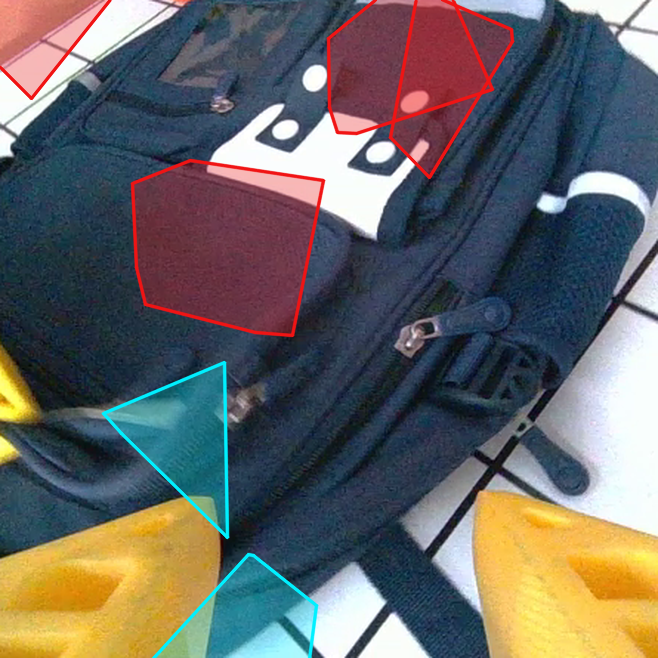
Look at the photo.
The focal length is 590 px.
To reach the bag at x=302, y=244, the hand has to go left.
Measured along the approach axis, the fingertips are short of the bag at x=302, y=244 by 0.161 meters.
